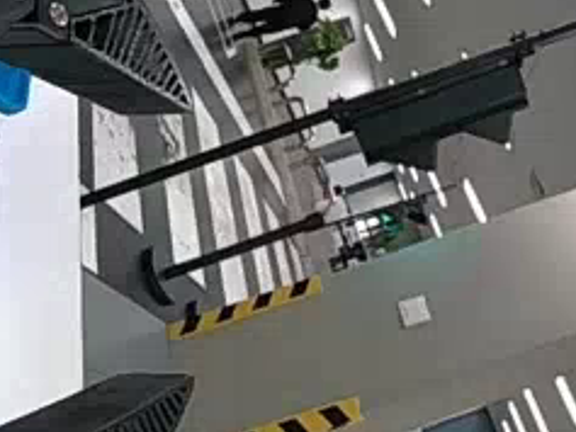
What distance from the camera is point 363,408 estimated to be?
2.221m

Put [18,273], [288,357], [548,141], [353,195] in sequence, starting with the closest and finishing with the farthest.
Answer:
[18,273], [288,357], [548,141], [353,195]

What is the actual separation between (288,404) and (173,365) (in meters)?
0.613

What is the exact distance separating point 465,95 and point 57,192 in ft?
5.738

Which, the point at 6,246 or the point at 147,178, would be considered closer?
the point at 6,246

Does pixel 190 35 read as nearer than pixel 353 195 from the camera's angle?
Yes

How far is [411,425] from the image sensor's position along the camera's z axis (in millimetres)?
2688

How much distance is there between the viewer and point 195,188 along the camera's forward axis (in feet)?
13.087

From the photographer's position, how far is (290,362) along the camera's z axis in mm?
2414

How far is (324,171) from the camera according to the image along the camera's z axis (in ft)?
25.777

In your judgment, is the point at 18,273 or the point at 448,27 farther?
the point at 448,27

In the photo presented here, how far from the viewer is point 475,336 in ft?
7.215

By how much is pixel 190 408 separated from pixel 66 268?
6.470ft

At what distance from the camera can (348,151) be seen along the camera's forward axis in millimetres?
7767

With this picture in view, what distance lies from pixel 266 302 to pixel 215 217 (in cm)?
171.1

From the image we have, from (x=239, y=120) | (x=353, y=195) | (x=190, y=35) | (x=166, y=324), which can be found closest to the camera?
(x=166, y=324)

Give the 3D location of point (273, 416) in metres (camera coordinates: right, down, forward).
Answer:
(-0.059, 0.877, 2.305)

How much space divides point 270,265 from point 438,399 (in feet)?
10.199

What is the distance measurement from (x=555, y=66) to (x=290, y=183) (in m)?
4.941

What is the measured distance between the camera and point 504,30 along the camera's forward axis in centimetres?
432.9

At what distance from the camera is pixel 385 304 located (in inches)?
95.06

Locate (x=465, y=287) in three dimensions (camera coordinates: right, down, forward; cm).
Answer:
(81.7, 33.1, 233.1)

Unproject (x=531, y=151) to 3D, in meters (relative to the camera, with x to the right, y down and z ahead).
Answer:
(2.160, -0.582, 4.448)
